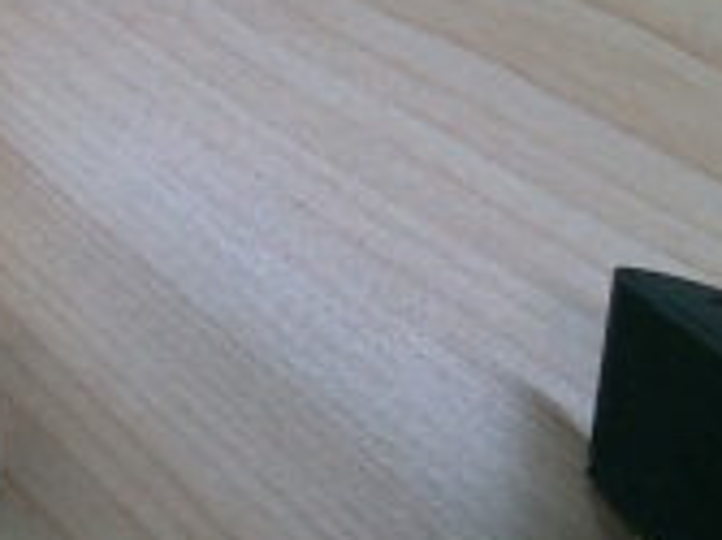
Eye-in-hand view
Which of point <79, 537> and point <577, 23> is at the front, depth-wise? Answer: Point <79, 537>.
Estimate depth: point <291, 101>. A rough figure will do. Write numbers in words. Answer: One hundred thirty millimetres.
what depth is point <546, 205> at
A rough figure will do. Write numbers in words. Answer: One hundred twenty-seven millimetres.
